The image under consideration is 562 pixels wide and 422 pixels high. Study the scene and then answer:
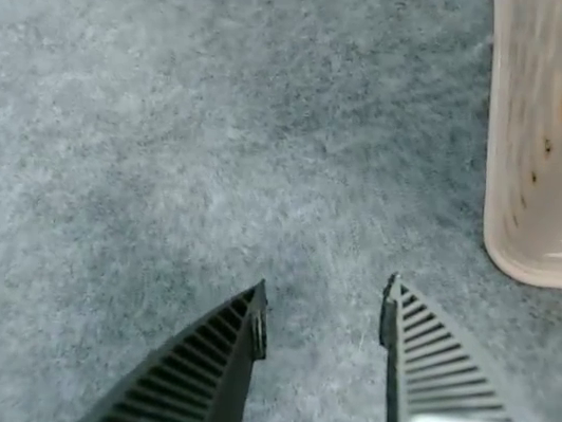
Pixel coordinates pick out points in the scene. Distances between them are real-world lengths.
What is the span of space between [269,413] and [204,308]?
0.048 meters

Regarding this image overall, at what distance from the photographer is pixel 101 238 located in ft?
0.712

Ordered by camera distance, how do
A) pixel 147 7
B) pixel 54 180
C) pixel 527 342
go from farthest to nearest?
pixel 147 7 → pixel 54 180 → pixel 527 342

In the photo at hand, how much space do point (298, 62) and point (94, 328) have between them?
0.482 ft

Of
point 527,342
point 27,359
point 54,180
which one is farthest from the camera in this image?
point 54,180

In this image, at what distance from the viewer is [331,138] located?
20.2cm

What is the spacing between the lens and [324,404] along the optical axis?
0.163 m

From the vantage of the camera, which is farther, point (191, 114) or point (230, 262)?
point (191, 114)

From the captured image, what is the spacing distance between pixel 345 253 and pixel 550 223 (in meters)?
0.076

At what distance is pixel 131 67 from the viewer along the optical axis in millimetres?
251

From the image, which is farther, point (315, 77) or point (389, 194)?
point (315, 77)

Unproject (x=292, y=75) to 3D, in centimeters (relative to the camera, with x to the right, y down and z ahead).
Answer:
(0.5, -6.2, 21.9)

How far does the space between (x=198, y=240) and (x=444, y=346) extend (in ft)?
0.422

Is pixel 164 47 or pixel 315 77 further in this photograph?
pixel 164 47

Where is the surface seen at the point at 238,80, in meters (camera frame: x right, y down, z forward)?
(-0.020, -0.061, 0.227)

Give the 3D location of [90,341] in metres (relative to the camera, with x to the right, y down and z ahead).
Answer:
(-0.079, 0.054, 0.200)

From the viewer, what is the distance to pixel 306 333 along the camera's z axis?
6.82 inches

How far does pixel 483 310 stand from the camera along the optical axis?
16.0 centimetres

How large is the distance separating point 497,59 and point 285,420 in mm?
160

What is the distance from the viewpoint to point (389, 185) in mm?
187

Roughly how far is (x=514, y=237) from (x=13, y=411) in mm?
205

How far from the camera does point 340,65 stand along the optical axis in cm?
21.4

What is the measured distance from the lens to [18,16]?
293mm
